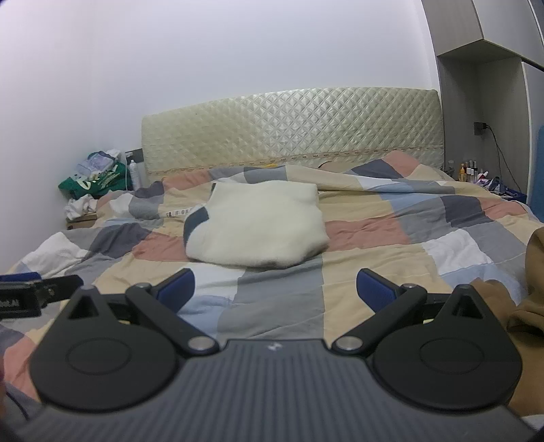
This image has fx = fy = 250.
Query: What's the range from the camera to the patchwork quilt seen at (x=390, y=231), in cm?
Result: 64.3
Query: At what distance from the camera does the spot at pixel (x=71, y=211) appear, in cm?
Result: 111.0
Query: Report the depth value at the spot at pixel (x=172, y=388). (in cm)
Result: 3.9
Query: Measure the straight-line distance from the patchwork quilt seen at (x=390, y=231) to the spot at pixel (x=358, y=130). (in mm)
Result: 781
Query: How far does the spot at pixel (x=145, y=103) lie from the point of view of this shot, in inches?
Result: 53.2
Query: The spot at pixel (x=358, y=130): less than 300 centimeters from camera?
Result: Yes
